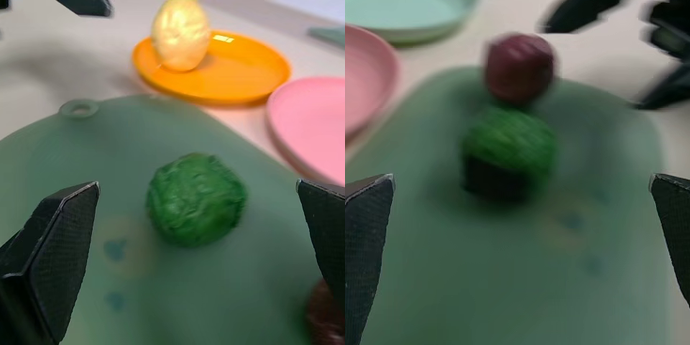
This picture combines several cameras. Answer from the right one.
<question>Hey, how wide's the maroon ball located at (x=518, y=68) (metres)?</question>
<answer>About 0.053 metres, judging by the image.</answer>
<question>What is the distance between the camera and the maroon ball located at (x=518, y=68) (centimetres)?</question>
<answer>Its depth is about 27.2 centimetres.</answer>
